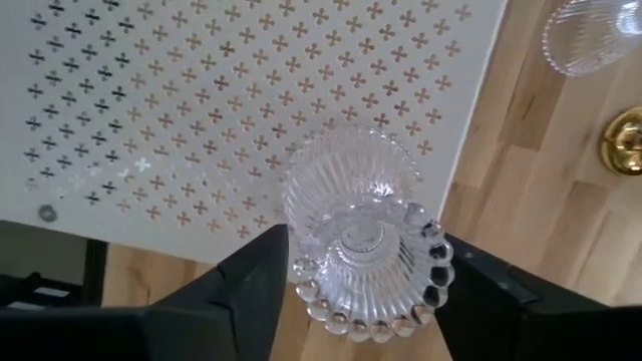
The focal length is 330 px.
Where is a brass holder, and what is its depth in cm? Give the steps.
Position in the image: (620, 141)
Endpoints: (620, 114), (620, 173)
Apparent size = 173 - 114 = 59 px
Physical size ≈ 5.8 cm
Distance = focal length * physical size / apparent size = 330 * 5.8 / 59 = 32.4 cm
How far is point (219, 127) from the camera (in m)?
0.163
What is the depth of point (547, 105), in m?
0.312
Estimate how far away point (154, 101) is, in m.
0.160
